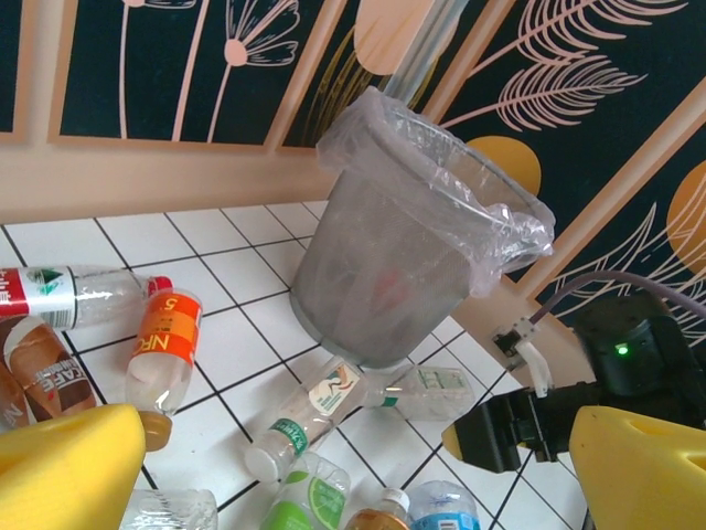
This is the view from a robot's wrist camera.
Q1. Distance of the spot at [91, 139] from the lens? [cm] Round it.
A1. 51

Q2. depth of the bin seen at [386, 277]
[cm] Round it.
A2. 52

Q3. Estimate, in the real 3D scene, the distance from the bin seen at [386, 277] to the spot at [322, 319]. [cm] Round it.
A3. 12

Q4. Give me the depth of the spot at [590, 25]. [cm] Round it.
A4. 68

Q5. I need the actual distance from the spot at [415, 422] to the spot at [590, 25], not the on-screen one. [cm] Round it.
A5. 66

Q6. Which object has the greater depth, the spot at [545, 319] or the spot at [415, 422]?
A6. spot at [545, 319]

